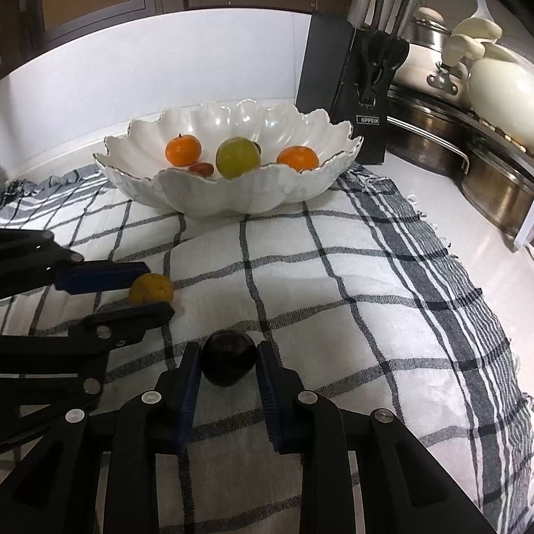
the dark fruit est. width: 2.9 cm
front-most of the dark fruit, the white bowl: the dark fruit
